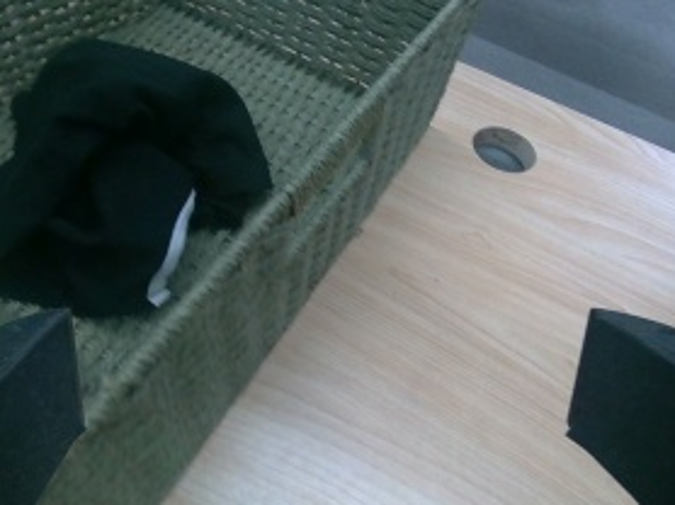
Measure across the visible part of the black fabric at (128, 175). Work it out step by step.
Physical span ≈ 14.5 cm
Opposite edges: (94, 313), (158, 57)
Span in the image = √((158 - 94)² + (313 - 57)²) = 264 px
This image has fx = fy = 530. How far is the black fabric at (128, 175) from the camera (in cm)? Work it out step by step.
Distance = focal length · physical span / span in the image = 530 · 14.5 / 264 = 29.1 cm
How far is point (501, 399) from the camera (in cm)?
29.1
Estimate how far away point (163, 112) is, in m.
0.27
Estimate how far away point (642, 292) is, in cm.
33.9
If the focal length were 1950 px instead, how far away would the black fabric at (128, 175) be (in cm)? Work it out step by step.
Distance = focal length · physical span / span in the image = 1950 · 14.5 / 264 = 107.1 cm
